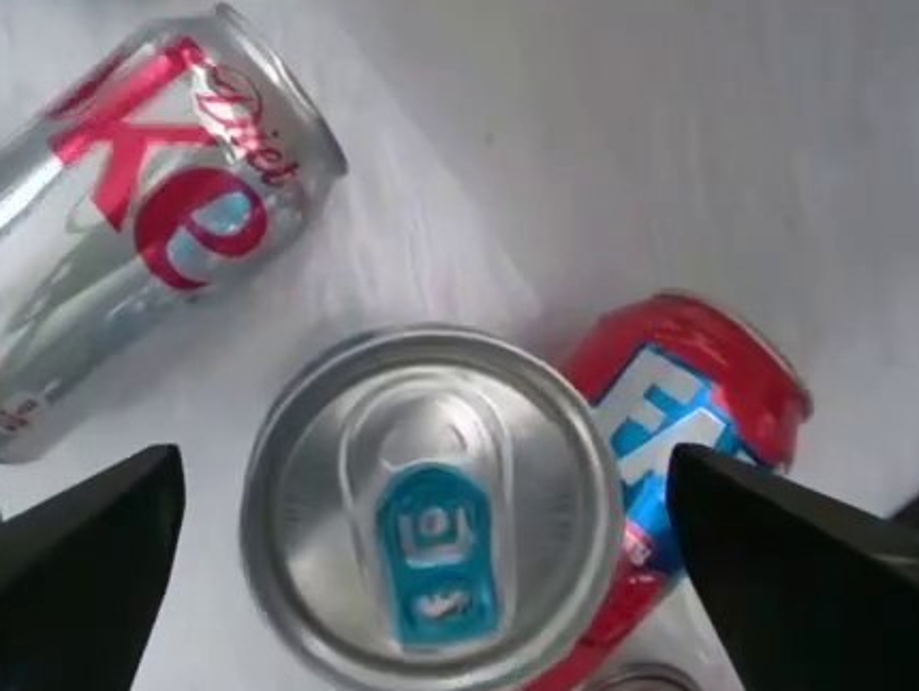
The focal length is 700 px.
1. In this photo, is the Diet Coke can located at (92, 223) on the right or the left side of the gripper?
left
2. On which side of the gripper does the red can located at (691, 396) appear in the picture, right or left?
right
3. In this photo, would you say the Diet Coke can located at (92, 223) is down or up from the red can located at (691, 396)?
up
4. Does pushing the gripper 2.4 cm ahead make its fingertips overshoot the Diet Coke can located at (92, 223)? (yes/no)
no
